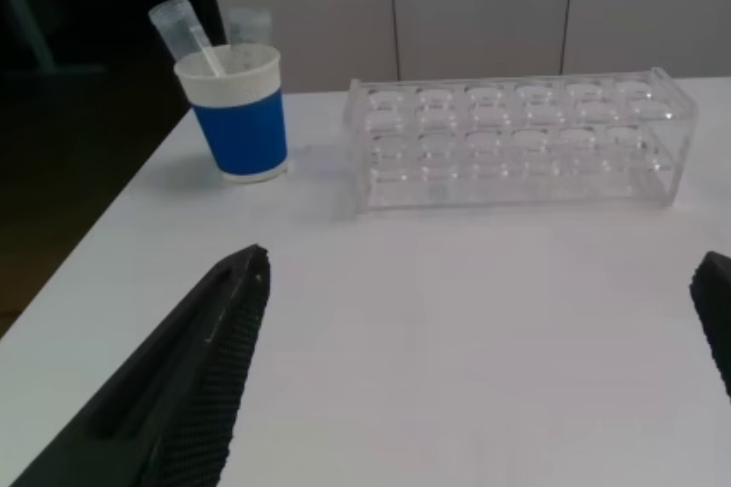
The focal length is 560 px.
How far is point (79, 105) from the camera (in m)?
2.617
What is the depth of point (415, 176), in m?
0.403
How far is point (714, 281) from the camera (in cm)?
10.9
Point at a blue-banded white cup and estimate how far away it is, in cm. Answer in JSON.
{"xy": [234, 98], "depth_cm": 40.6}
